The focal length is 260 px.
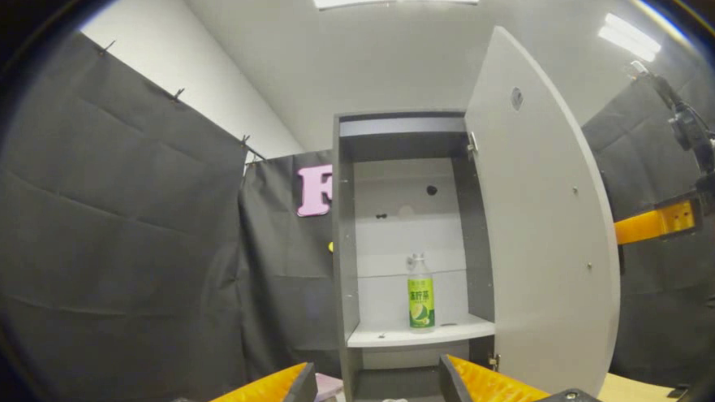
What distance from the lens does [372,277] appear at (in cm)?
81.0

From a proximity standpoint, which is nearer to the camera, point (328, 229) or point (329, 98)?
point (328, 229)

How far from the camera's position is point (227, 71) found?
194.8 centimetres

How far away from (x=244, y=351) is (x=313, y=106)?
2.854 meters

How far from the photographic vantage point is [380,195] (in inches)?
36.53

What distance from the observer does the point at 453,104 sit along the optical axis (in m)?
2.811

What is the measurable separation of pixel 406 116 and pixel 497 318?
0.658 m

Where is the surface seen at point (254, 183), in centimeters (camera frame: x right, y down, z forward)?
(-63.4, -12.8, 150.5)

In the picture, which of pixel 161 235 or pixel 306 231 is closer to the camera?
pixel 161 235

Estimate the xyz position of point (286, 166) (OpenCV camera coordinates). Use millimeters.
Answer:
(-444, -246, 1559)

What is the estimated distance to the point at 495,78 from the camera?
459 mm

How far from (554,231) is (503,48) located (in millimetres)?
431

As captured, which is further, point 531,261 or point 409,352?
point 409,352

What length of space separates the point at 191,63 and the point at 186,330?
80.53 inches

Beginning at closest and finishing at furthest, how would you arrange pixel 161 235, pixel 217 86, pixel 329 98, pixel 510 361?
1. pixel 510 361
2. pixel 161 235
3. pixel 217 86
4. pixel 329 98

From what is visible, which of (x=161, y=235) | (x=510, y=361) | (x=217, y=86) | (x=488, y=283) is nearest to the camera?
(x=510, y=361)

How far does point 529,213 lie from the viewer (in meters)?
0.382

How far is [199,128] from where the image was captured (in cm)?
120.9

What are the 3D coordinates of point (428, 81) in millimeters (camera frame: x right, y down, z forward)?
(740, -1475, 2440)

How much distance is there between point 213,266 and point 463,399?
4.114 ft

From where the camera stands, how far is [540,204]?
13.68 inches

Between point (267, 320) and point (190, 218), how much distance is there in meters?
0.658

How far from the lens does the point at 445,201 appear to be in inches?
35.04
